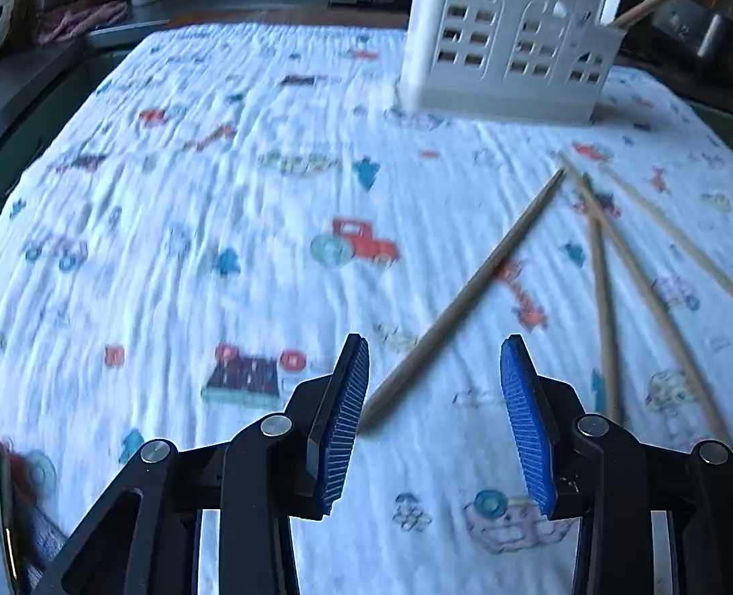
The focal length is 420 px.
**Question:** What depth does the camera see the spot at pixel [371, 517] at?
A) 49.1cm
B) 91.6cm
C) 14.1cm
D) 26.3cm
**Answer:** C) 14.1cm

**Question:** If I'm looking through this camera, how far away is the spot at pixel [592, 4]?
A) 23.4cm
B) 41.7cm
**Answer:** A) 23.4cm

**Question:** Does the spot at pixel [636, 248] lie farther from the camera than the spot at pixel [214, 92]?
A) No
B) Yes
**Answer:** A) No

**Question:** Nearer to camera: the spot at pixel [154, 143], or the spot at pixel [444, 97]?
A) the spot at pixel [154, 143]
B) the spot at pixel [444, 97]
**Answer:** A) the spot at pixel [154, 143]

**Question:** Estimate how far from the lens the spot at pixel [325, 137] is.
A) 126.6cm
B) 267.5cm
C) 28.4cm
D) 59.9cm
**Answer:** C) 28.4cm

**Question:** Not the pixel distance, the real one: how far is the spot at pixel [325, 137] from the spot at pixel [636, 248]?
A) 13.6cm
B) 23.2cm
**Answer:** B) 23.2cm

